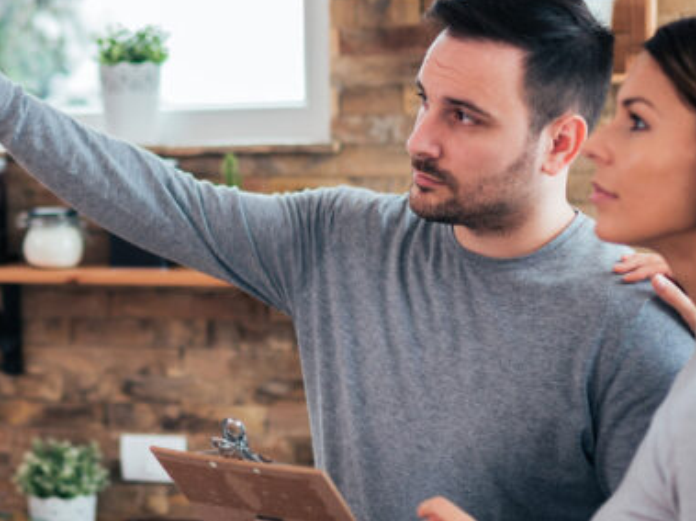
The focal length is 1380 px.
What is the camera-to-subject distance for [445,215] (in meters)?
1.56

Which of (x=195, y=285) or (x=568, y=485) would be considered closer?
(x=568, y=485)

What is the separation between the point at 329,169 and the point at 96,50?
1.97 ft

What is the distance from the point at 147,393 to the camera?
8.93 ft

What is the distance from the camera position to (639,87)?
1.28 metres

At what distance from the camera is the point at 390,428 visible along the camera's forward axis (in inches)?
63.1

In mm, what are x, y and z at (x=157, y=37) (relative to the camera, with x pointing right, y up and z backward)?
(-369, 433, -2659)

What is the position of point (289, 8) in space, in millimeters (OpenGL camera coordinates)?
(-117, 502, -2757)

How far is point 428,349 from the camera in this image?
1600 millimetres

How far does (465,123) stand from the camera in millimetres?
1575

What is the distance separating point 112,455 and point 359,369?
1.23 meters

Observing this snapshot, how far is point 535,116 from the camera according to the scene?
1.59 metres

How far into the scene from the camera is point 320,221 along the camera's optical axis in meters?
1.75

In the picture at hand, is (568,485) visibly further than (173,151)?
No

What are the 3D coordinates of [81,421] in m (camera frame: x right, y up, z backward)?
(-0.54, -0.32, -2.75)

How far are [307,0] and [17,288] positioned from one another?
2.68 feet

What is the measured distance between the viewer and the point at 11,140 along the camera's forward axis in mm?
1579

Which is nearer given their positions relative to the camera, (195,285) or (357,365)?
(357,365)

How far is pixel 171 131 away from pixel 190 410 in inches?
22.1

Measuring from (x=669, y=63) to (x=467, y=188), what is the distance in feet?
1.13

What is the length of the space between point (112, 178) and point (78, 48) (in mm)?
1264
